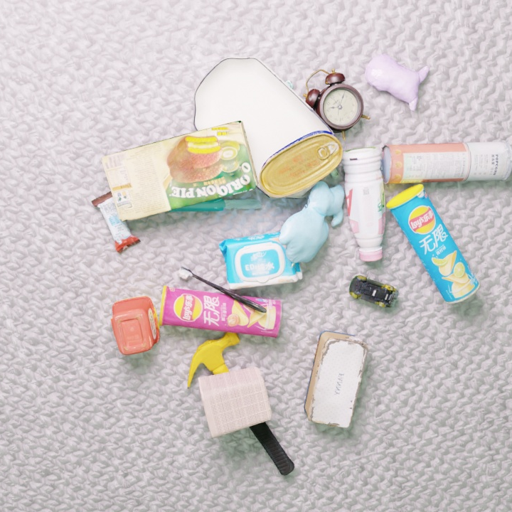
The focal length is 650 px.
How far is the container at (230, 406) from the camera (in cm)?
114.7
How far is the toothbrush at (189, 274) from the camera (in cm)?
113.5
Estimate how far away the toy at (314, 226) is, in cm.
111.8
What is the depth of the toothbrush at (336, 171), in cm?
113.4
